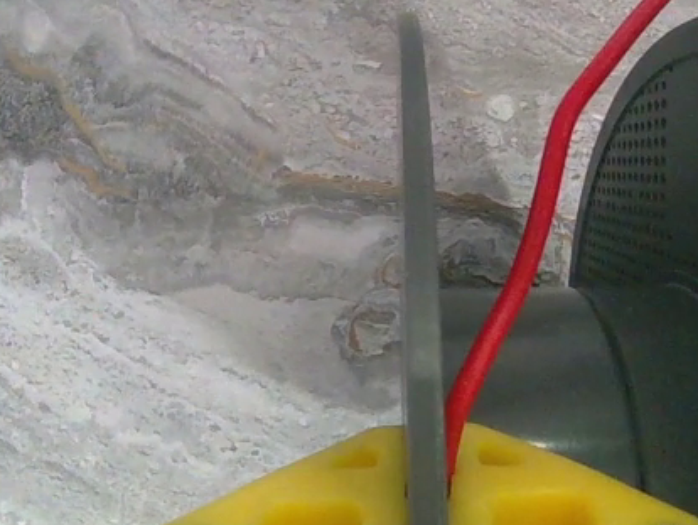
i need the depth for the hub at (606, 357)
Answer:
Somewhere near 13.0 centimeters.
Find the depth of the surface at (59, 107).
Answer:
I'd estimate 25.4 centimeters.
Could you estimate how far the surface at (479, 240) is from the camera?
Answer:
That's 25.2 centimeters.
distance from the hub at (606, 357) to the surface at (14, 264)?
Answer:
It's about 21.7 centimeters.
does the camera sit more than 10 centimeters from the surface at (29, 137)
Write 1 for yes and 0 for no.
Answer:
1
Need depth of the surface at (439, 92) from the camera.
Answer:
25.0 centimeters from the camera.
